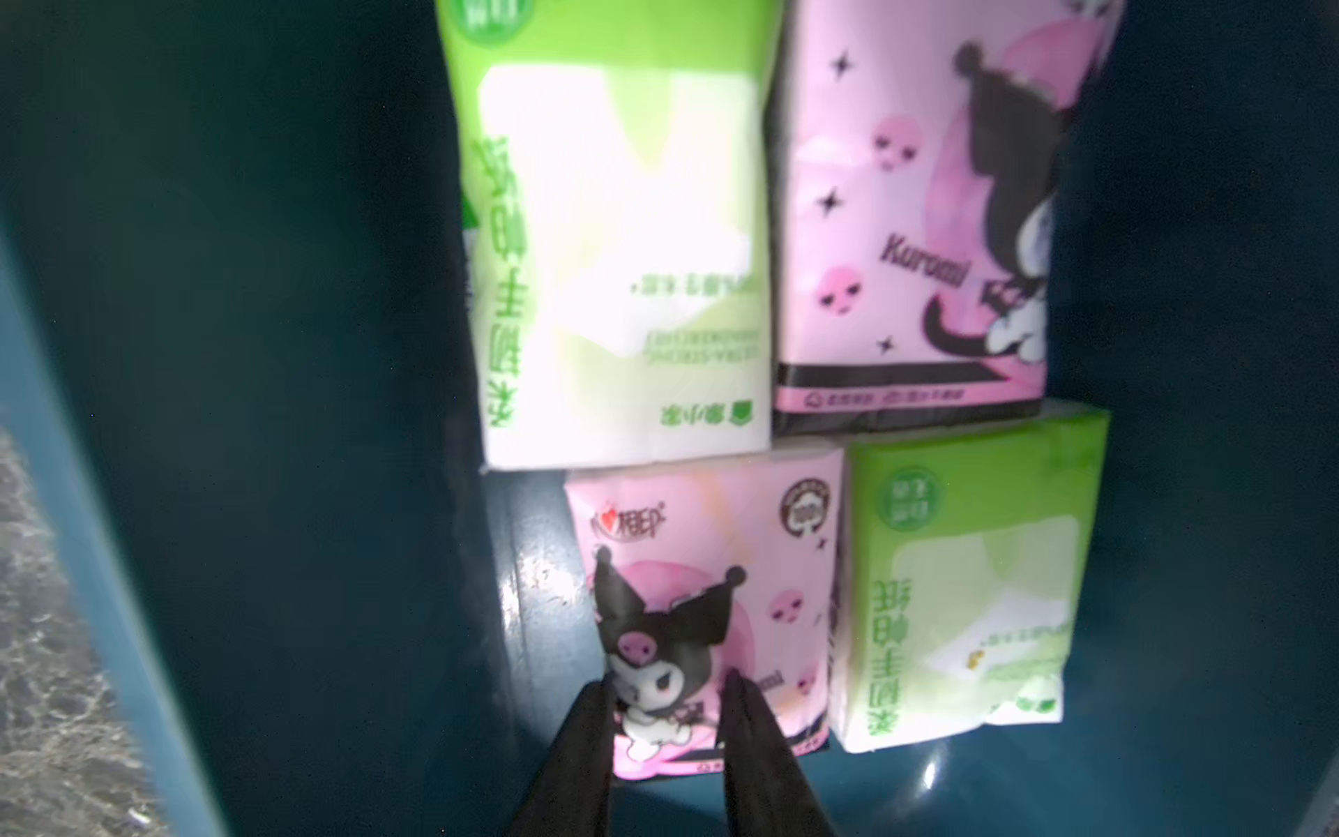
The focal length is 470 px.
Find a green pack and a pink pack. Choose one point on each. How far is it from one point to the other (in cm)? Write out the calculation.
Green pack: pixel (969, 507), depth: about 8.7 cm
Pink pack: pixel (708, 538), depth: about 8.4 cm
Offset in the image plane: about 4.9 cm
Depth offset = 8.7 - 8.4 = 0.3 cm
Distance = sqrt(offset in the image plane^2 + depth offset^2) = sqrt(4.9^2 + 0.3^2) = 4.9 cm
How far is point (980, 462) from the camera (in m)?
0.084
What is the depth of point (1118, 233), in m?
0.092
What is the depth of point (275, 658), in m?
0.062
